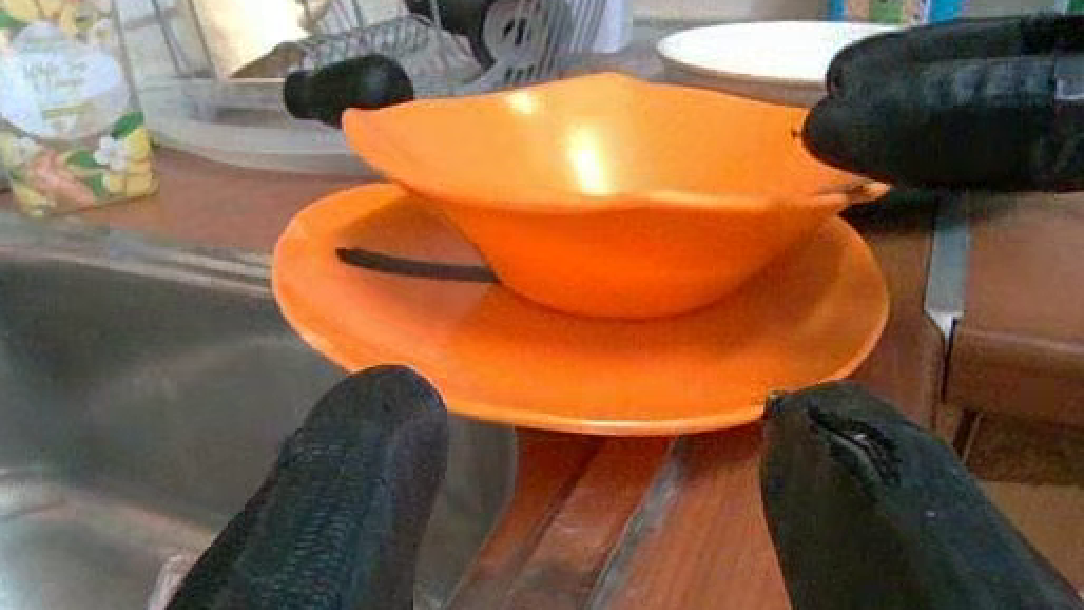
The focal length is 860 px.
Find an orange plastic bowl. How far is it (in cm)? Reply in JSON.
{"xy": [663, 174], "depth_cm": 36.7}
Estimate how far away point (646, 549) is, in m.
0.208
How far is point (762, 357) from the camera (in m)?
0.267
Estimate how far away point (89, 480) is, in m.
0.450
